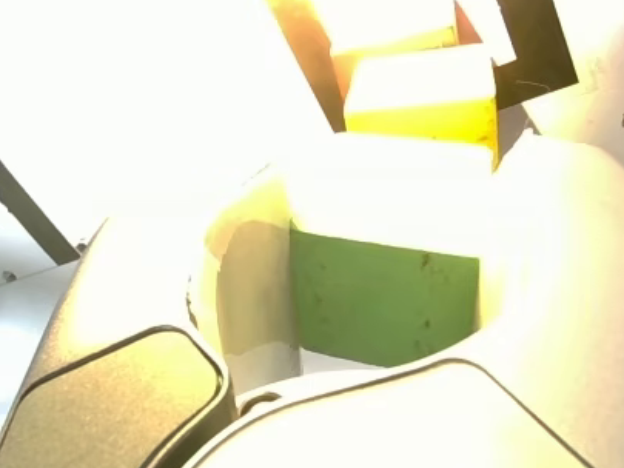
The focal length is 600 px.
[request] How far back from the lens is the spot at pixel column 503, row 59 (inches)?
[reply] About 9.0 in from the camera.
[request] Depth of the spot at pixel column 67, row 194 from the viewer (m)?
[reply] It's roughly 0.312 m from the lens.
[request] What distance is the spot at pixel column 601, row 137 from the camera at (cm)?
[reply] 24.2 cm from the camera.
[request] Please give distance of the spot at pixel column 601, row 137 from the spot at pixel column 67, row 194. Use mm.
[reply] Around 256 mm.
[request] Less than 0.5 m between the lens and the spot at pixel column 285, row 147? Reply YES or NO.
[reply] YES
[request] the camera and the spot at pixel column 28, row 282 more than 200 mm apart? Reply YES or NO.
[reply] YES
